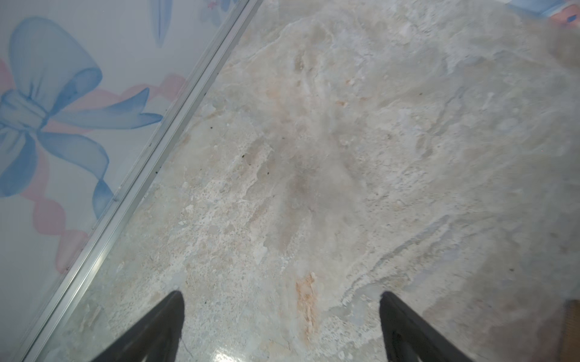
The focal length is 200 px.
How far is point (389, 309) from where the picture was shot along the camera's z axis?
0.280 ft

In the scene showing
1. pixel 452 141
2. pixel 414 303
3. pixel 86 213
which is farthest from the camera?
pixel 86 213

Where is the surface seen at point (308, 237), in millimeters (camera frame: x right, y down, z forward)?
(22, 50, 200)

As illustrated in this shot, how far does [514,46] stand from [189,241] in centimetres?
41.9

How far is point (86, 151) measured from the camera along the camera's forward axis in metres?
0.21

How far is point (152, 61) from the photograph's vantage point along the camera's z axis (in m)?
0.24

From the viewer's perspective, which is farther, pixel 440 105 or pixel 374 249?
pixel 440 105

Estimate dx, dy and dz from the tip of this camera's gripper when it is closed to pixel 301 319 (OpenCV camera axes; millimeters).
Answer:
(13, 66, 89)

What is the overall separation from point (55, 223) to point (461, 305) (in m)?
0.41

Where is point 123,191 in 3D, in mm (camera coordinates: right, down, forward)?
(-201, 9, 251)

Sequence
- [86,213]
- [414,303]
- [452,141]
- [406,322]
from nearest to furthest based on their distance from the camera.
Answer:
[406,322]
[414,303]
[452,141]
[86,213]

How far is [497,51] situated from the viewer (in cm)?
23.7

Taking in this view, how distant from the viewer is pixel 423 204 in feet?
0.66

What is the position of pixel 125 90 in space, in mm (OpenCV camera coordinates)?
(-178, -97, 225)

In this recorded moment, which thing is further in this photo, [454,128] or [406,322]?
[454,128]

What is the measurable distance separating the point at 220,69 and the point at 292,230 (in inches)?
7.98

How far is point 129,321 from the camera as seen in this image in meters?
0.19

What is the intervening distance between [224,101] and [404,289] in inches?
10.30

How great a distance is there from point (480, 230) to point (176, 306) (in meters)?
0.26

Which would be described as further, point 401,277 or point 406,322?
point 401,277

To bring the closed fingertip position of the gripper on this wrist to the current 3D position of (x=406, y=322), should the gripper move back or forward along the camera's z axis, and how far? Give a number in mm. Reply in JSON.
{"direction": "back", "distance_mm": 22}

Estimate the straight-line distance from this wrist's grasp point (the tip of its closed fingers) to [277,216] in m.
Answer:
0.11

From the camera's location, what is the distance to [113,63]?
0.674 ft

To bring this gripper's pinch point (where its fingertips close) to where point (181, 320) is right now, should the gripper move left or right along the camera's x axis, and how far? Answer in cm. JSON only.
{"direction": "left", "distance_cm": 4.8}

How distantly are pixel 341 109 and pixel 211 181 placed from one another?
162 millimetres

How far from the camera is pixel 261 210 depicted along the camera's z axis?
0.21m

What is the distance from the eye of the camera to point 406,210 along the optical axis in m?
0.20
